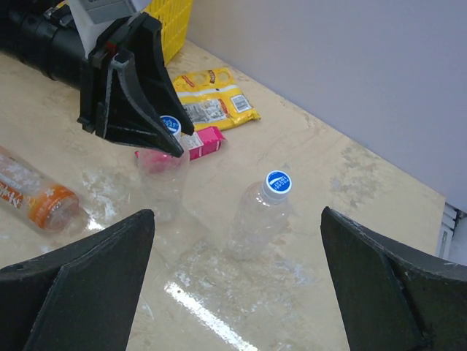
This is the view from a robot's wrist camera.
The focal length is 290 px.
Can you tell me the distance from the gripper's fingers to the orange bottle near (42, 201)?
The gap is 36.3 centimetres.
How far forward must the end effector still travel before its fingertips come level with the white cap near (278, 182)?
Approx. 11.5 centimetres.
Work out how far left or right the white cap near (278, 182) is from the claw.
Roughly 4.3 centimetres to the right for the white cap near (278, 182).
